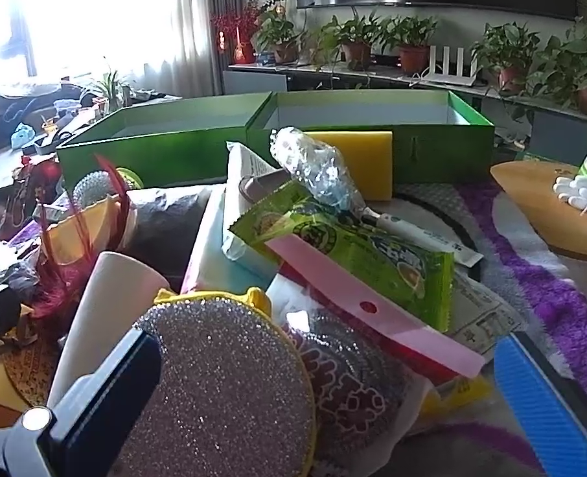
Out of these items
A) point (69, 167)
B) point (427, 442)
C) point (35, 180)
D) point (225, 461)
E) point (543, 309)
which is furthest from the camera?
point (35, 180)

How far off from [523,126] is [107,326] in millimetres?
1793

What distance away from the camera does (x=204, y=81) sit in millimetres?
2779

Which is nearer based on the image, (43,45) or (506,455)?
(506,455)

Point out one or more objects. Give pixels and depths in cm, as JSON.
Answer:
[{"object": "packaged steel scourer", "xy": [361, 382], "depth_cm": 15.0}, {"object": "wooden side table", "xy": [575, 214], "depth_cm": 55.1}, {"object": "pink strip", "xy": [374, 311], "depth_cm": 16.2}, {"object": "green snack packet", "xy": [361, 253], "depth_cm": 20.2}]

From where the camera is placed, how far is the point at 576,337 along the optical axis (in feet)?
0.68

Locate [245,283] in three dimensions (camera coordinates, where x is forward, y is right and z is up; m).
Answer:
(0.214, -0.026, -0.024)

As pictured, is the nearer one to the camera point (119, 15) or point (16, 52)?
point (16, 52)

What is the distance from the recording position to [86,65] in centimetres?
230.0

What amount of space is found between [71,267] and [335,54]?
1.99 metres

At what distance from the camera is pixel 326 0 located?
2019mm

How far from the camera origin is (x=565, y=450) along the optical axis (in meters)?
0.06

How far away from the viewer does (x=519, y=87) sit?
4.091ft

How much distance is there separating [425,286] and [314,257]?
0.07 meters

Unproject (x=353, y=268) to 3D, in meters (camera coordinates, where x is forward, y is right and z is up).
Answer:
(0.198, 0.030, -0.015)

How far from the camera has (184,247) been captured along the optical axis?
275mm

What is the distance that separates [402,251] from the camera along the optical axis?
0.752 feet

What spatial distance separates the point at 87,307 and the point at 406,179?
34.5 cm
